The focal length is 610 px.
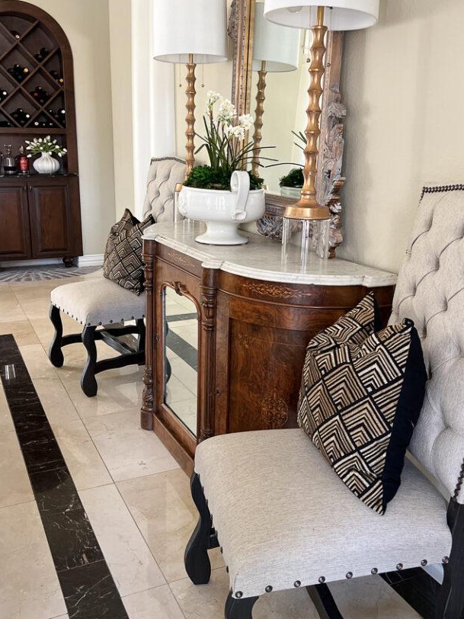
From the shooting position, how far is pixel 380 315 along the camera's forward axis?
5.93ft

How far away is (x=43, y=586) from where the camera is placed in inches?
76.1

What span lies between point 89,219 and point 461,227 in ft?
18.2

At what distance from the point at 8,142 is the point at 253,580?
5922 millimetres

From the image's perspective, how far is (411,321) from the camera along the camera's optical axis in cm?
146

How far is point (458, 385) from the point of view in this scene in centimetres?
140

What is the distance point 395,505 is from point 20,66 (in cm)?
599

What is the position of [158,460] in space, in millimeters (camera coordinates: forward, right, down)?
(2690, -325, 662)

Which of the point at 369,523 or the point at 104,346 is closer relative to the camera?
the point at 369,523

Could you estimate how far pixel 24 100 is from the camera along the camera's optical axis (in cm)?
619

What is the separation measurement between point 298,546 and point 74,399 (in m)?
2.22

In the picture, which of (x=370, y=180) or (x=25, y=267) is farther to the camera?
(x=25, y=267)

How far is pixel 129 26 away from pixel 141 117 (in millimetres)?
769

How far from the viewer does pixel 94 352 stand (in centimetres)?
334

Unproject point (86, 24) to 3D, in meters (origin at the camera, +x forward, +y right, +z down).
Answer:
(6.11, -1.50, -2.93)

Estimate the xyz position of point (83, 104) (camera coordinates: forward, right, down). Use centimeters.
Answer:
(628, -156, -215)

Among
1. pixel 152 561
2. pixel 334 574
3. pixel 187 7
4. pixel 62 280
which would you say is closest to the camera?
pixel 334 574

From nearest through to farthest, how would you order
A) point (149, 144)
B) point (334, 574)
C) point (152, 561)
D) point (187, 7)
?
point (334, 574)
point (152, 561)
point (187, 7)
point (149, 144)

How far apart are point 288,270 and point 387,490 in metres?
0.81

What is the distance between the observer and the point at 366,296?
1.80 m

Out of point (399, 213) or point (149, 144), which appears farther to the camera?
point (149, 144)

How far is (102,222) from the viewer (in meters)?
6.66

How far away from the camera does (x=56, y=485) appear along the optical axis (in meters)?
2.49
